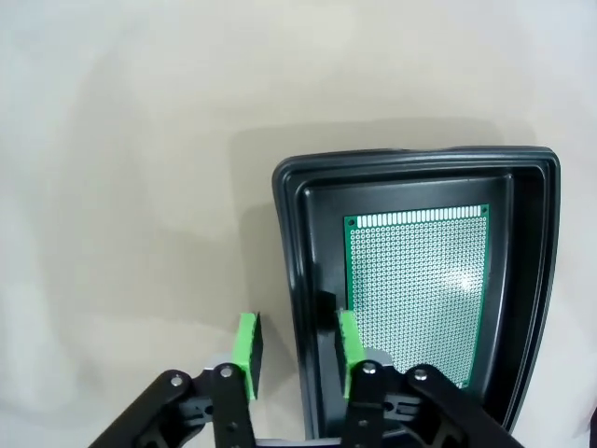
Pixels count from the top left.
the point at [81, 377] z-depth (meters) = 0.168
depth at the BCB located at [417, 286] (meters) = 0.167
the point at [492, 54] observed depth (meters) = 0.143
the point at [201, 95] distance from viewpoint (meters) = 0.141
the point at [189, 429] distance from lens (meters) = 0.096
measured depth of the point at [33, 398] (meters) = 0.171
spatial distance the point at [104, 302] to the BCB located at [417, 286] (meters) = 0.168
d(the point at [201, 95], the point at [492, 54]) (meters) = 0.153
